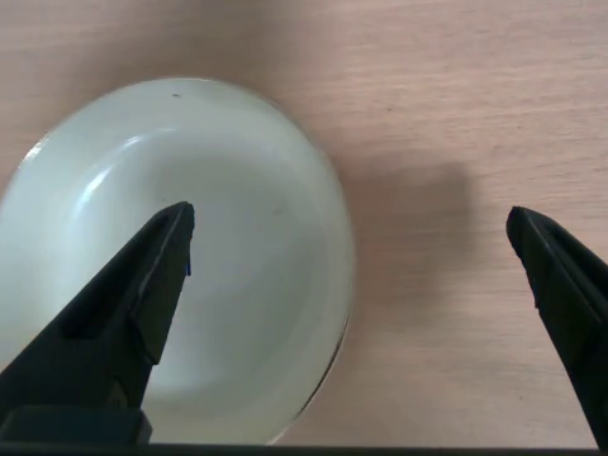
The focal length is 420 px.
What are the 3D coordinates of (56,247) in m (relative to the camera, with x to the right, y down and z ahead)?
(-0.098, 0.008, 0.170)

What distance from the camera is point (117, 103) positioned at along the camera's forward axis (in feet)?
0.55

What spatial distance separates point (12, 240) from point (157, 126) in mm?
71

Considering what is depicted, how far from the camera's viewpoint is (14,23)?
200 mm

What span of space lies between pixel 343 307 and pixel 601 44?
0.13 metres

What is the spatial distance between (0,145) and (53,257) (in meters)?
0.06

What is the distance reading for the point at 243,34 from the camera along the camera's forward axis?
0.565ft

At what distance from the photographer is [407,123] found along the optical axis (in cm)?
15.1

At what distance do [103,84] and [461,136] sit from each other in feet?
0.49

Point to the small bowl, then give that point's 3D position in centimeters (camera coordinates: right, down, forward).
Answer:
(242,253), at (-2.2, 0.9, 15.4)

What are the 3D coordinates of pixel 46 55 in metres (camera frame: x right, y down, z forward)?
(-0.116, -0.078, 0.192)

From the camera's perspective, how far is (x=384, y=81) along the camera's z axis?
15.5 centimetres

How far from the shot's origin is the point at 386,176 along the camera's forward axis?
0.495ft

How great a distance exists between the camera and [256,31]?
6.74 inches

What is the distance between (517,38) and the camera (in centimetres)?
14.7
